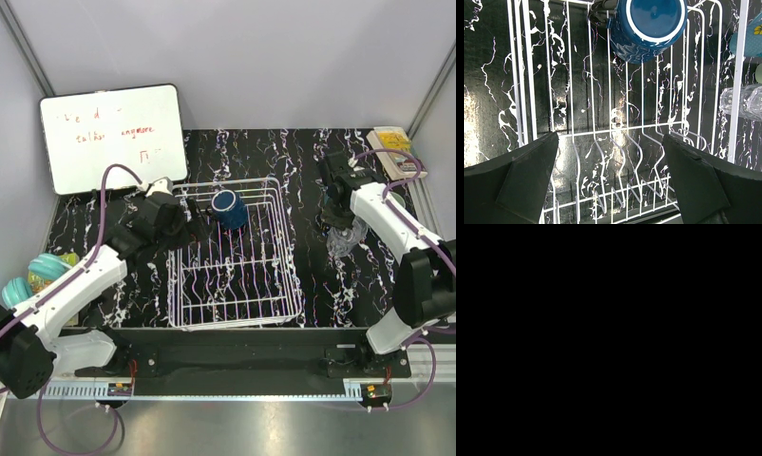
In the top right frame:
Prompt: From the wrist camera view, how far is the light blue mug at pixel (749, 40) from the fingertips? (in cm) Answer in JSON.
Response: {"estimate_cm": 41.2}

